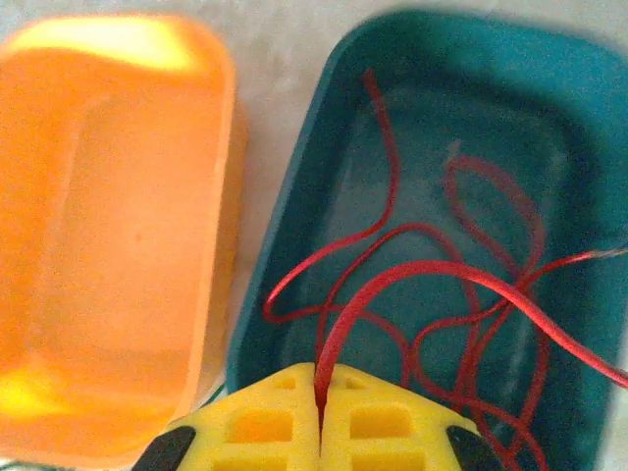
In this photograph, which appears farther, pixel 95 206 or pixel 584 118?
pixel 95 206

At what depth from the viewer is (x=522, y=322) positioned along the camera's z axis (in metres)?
0.223

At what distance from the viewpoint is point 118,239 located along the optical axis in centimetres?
26.7

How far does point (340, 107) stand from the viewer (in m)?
0.220

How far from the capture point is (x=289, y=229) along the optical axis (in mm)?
201

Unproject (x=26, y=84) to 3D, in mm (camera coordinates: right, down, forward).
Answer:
(-188, -101, 249)

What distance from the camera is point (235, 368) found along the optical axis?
0.587ft

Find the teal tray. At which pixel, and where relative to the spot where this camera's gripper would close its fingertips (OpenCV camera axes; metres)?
(298, 211), offset (-0.009, -0.050, 0.114)

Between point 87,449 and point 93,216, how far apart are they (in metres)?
0.154

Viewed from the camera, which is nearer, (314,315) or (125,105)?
(314,315)

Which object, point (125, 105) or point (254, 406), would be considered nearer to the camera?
point (254, 406)

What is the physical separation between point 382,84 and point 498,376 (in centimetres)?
18.8

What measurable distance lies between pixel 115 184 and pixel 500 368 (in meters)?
0.279

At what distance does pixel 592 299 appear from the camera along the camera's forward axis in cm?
18.7

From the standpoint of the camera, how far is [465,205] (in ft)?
0.787

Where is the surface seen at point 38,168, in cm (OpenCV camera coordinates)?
(-18.8, -4.9, 26.1)

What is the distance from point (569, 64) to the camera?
0.201 meters

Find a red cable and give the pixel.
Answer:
[387,275]
